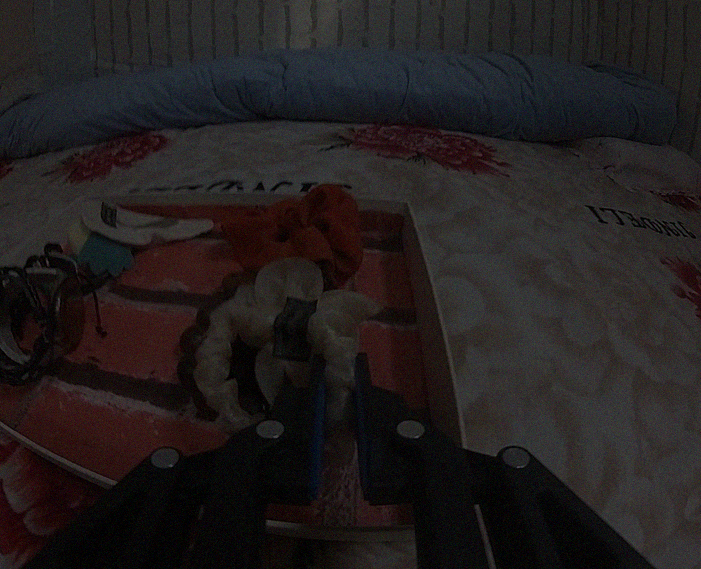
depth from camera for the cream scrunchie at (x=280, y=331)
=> 5.1 in.
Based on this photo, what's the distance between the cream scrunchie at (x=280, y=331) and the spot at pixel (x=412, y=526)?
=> 3.4 in.
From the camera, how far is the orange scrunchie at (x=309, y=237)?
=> 8.3 in.
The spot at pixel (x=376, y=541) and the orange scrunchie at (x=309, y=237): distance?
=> 6.7 in.
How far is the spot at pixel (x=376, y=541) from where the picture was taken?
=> 4.4 in.
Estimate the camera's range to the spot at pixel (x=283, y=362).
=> 5.2 in.
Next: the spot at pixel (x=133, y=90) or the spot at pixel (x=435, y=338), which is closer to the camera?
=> The spot at pixel (x=435, y=338).
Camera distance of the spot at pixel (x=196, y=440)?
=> 5.4 in.
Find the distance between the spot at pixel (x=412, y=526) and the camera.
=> 3.6 in.
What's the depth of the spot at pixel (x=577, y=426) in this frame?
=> 5.6 in.
